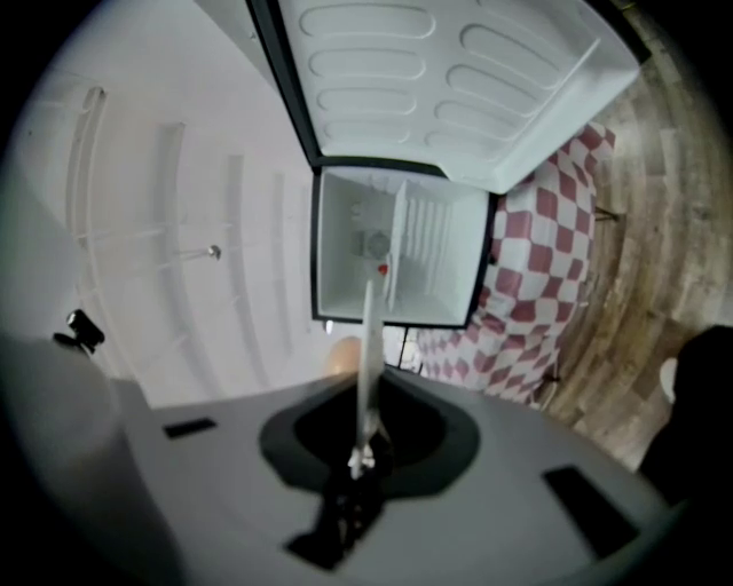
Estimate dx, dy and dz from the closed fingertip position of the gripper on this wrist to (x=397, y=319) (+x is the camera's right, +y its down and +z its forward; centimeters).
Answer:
(8.4, 2.9, 36.3)

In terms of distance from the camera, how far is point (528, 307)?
0.343 meters

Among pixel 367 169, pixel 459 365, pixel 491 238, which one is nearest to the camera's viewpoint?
pixel 367 169

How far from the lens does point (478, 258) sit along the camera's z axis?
1.352ft

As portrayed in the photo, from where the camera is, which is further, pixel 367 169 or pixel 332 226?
pixel 332 226

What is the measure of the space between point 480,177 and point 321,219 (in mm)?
357

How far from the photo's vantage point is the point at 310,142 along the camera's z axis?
0.817 ft

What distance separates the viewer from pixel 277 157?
7.985ft

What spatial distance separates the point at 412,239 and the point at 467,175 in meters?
0.331

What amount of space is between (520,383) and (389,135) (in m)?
0.825

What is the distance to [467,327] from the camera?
0.473m

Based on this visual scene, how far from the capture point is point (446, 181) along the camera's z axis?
0.357 m

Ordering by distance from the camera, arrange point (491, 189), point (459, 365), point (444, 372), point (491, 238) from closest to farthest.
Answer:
point (491, 189) < point (491, 238) < point (459, 365) < point (444, 372)

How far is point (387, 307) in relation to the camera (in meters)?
0.508

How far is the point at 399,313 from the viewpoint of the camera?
48.8cm

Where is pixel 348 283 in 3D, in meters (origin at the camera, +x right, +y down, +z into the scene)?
(-0.081, -0.027, 0.650)

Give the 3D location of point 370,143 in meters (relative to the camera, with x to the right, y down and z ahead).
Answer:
(0.001, -0.270, 0.262)

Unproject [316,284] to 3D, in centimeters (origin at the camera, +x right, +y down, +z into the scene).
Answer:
(-13.9, -1.5, 43.7)

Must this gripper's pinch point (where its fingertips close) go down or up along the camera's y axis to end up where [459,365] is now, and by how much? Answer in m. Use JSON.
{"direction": "down", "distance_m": 0.206}

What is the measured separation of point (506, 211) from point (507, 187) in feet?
0.389

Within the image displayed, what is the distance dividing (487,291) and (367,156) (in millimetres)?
448

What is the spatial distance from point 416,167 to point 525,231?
27.6 centimetres

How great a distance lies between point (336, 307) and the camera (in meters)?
0.491

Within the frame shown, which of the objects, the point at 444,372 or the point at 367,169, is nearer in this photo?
the point at 367,169

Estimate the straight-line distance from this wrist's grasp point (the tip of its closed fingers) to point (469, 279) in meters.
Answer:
0.452

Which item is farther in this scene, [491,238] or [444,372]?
[444,372]

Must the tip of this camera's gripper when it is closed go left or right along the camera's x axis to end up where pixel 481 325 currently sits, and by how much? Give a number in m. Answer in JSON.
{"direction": "right", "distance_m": 0.325}
